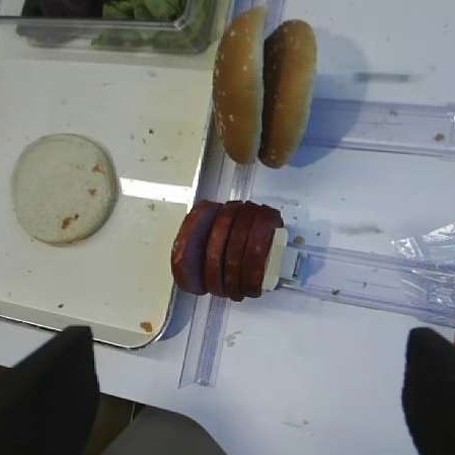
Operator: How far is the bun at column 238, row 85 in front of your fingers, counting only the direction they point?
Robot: Roughly 18.5 cm.
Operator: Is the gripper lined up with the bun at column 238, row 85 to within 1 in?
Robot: No.
